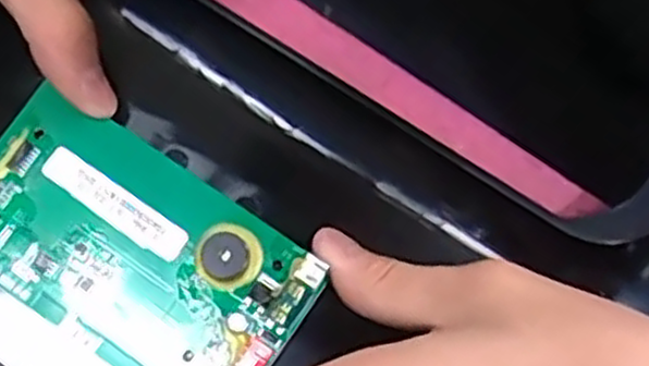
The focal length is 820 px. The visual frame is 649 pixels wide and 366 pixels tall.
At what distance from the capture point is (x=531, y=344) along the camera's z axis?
0.184 meters

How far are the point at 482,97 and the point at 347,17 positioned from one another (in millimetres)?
89

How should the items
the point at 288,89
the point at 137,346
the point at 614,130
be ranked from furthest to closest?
1. the point at 614,130
2. the point at 288,89
3. the point at 137,346

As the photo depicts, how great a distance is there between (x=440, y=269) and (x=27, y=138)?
12.9 centimetres

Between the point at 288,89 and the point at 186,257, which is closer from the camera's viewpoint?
the point at 186,257

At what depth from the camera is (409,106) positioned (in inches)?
10.62

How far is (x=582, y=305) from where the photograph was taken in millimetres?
191

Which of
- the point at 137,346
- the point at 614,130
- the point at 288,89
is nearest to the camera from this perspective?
the point at 137,346

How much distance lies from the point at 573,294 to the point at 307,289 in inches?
2.83

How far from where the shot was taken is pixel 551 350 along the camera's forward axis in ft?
0.599

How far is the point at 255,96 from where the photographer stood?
0.265 m

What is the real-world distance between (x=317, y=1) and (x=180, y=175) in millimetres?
254

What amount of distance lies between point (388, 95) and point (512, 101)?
175 millimetres

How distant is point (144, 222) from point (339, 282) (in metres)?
0.060

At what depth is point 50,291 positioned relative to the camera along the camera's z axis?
23.4 cm

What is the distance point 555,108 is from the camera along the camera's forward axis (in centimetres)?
41.7

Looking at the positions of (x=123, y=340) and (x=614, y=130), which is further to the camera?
(x=614, y=130)

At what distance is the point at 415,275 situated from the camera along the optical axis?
0.223 meters

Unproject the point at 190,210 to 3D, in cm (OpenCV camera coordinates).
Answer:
(-4.0, 0.8, 24.1)

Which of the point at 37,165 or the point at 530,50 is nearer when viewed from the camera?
the point at 37,165

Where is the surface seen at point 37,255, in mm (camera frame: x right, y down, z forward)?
(-85, 21, 236)

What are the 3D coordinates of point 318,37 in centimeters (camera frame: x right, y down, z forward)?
(-0.2, -4.8, 27.3)

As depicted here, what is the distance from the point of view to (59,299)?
234mm
